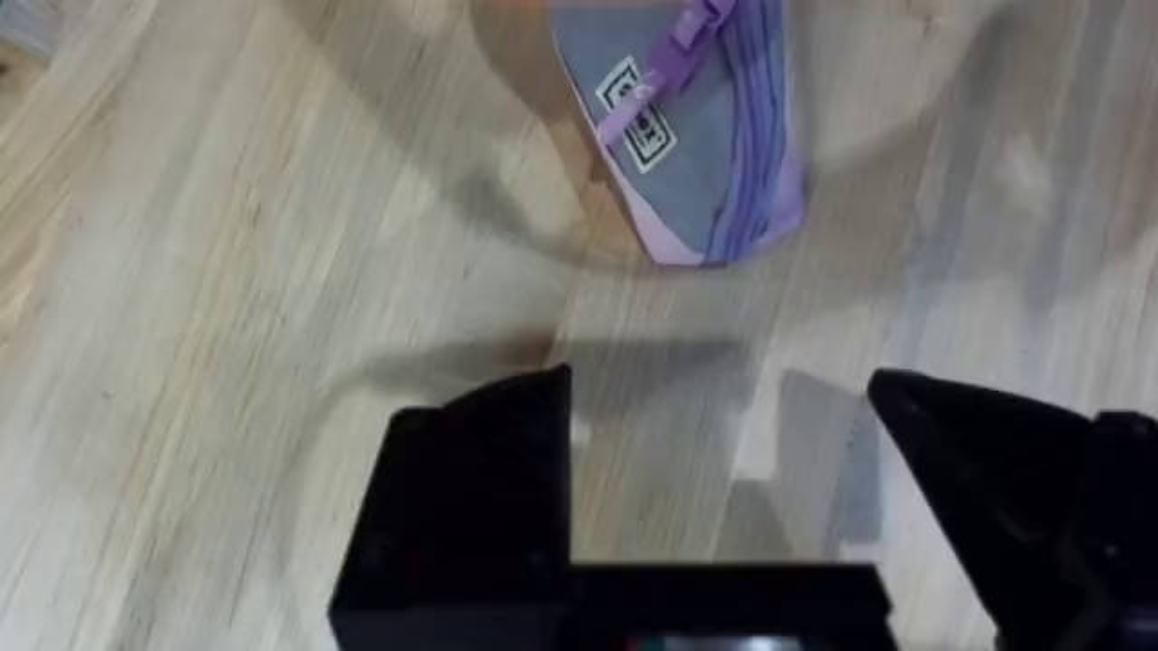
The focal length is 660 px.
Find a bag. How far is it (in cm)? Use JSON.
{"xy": [673, 64], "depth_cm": 22.9}
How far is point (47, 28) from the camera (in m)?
0.302
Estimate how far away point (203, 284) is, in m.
0.295
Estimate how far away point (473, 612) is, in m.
0.104
